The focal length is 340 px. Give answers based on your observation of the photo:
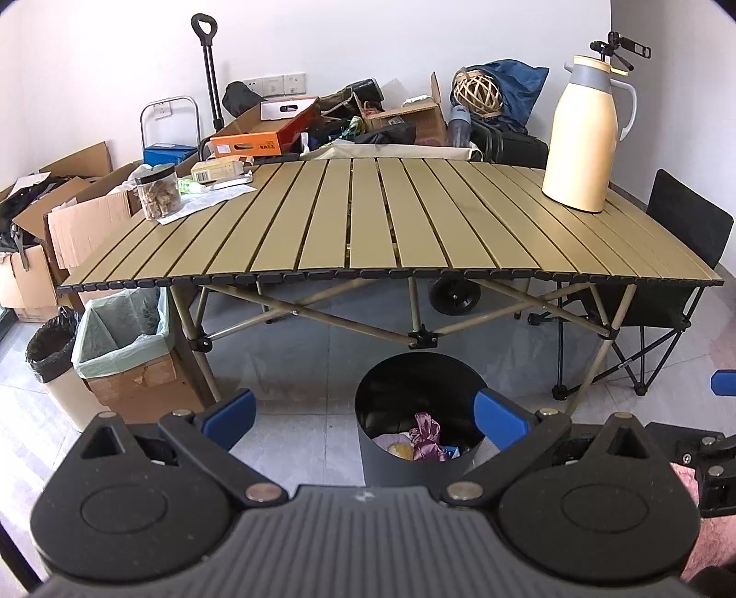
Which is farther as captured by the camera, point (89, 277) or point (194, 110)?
point (194, 110)

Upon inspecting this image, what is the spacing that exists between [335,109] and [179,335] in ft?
3.053

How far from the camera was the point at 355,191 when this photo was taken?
1.998 feet

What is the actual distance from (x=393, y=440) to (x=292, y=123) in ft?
2.823

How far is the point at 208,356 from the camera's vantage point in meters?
0.966

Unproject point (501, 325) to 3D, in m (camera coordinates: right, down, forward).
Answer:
(0.438, 0.061, 1.052)

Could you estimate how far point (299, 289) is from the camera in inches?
48.42

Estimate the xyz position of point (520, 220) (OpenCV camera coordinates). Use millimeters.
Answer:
(254, -142, 511)

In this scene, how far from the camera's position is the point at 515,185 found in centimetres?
66.5

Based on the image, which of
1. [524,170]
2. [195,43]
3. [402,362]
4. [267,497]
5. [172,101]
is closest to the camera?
[267,497]

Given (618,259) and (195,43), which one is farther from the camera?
(195,43)

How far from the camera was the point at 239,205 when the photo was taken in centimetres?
58.1

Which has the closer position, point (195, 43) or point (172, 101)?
point (195, 43)

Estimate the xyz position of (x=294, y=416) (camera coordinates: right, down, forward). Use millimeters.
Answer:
(-176, 271, 805)

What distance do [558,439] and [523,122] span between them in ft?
4.402

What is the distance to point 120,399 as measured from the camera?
0.526 meters

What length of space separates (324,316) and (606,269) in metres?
0.428

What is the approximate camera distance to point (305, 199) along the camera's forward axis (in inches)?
23.04

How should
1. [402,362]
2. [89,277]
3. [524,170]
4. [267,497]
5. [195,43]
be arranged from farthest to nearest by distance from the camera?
[195,43]
[524,170]
[402,362]
[89,277]
[267,497]

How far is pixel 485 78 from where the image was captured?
3.314 ft

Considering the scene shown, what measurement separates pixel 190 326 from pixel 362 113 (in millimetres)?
827

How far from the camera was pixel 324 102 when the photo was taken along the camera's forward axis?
1104mm

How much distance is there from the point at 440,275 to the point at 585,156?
0.429m
